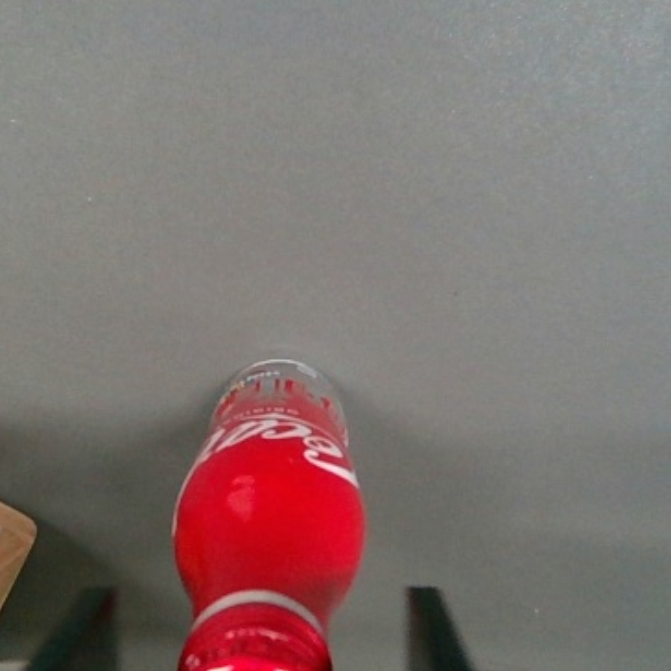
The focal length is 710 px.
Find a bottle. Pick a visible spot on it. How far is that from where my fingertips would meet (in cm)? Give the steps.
Where the fingertips would meet: pixel (251, 617), depth ≈ 15.5 cm
Bottle: pixel (270, 520), depth ≈ 16.6 cm
Forward = object depth − fingertip depth = 16.6 − 15.5 = 1.1 cm
Right of the fingertips ≈ 0.4 cm
Down from the fingertips ≈ -1.9 cm
Distance = √(forward² + right² + down²) = √(1.1² + 0.4² + (-1.9)²) = 2.2 cm
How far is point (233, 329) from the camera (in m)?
0.288
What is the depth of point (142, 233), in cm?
27.9
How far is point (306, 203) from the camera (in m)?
0.277
